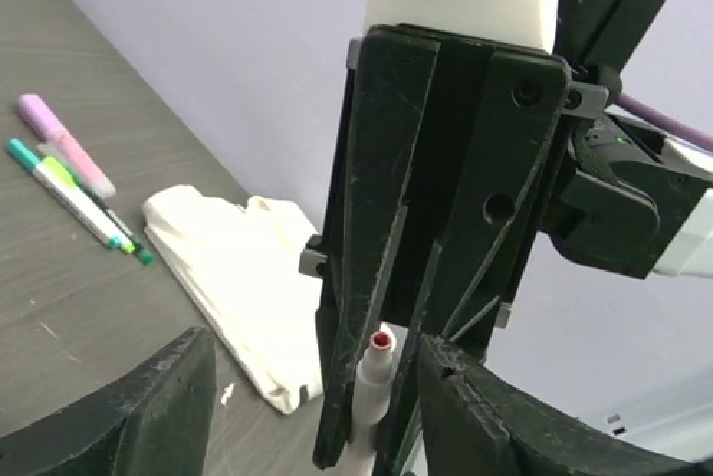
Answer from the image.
Would lining up on the pen seen at (48, 170) mean heading right? Answer: no
tcp to the pen seen at (48, 170) along the approach axis, how far
Tell me briefly. Answer: 31.4 centimetres along the approach axis.
